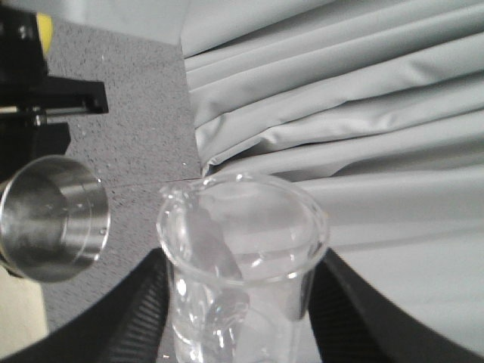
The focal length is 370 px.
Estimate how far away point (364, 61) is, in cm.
51.0
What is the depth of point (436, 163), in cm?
48.5
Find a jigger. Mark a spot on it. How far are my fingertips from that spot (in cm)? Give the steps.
Where the fingertips would meet: at (247, 273), depth ≈ 11.7 cm
Jigger: at (54, 209), depth ≈ 14.5 cm
Ahead = object depth - fingertip depth = 14.5 - 11.7 = 2.8 cm
Right of the fingertips ≈ -7.5 cm
Down from the fingertips ≈ -1.8 cm
Straight-line distance = √(ahead² + right² + down²) = √(2.8² + (-7.5)² + (-1.8)²) = 8.2 cm
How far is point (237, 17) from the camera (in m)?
0.58
